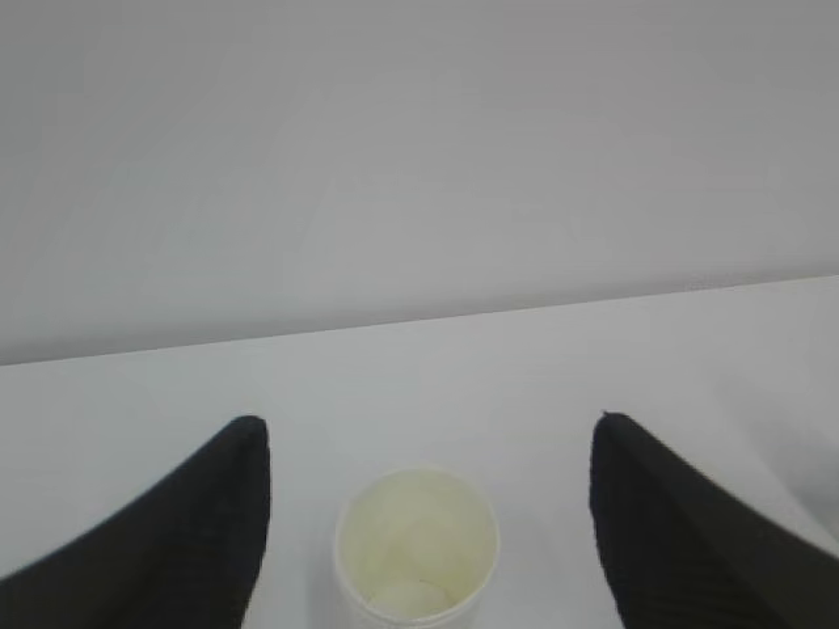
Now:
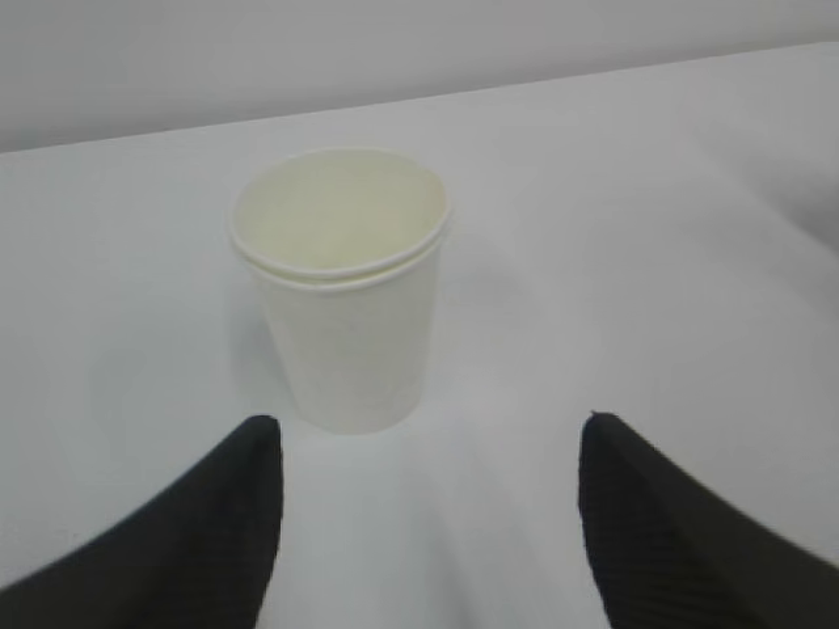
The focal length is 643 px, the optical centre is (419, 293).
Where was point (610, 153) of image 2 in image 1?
[626, 402]
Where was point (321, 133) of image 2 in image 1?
[380, 352]
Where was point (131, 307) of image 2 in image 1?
hidden
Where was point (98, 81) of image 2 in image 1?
[202, 300]
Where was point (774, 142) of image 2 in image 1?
[770, 403]
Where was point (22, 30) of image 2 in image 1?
[149, 267]
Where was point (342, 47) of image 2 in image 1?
[404, 277]
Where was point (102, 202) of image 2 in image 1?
[198, 419]
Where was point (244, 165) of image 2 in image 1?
[315, 386]
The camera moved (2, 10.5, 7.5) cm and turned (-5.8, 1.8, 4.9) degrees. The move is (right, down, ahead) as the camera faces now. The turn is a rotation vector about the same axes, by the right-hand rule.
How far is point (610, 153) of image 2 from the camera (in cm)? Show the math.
Match in image 1: (626, 402)
Lens distortion: small
Corrected for the turn = (626, 402) rotated by (5.8, -1.8, -4.9) degrees = (607, 319)
Shift in y = 319 − 153 = 166 px
Pixels from centre = 319 − 293 = 26 px
Depth = (focal length × move down − pixels from centre × move ahead) / shift = (643 × 10.5 − 26 × 7.5) / 166 = (6751.5 − 195) / 166 = 6556.5 / 166 = 39.5 cm
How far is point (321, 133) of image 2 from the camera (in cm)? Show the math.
Match in image 1: (380, 352)
Lens distortion: small
Corrected for the turn = (380, 352) rotated by (5.8, -1.8, -4.9) degrees = (362, 291)
Shift in y = 291 − 133 = 158 px
Pixels from centre = 291 − 293 = -2 px
Depth = (focal length × move down − pixels from centre × move ahead) / shift = (643 × 10.5 − (-2) × 7.5) / 158 = (6751.5 − (-15)) / 158 = 6766.5 / 158 = 42.8 cm
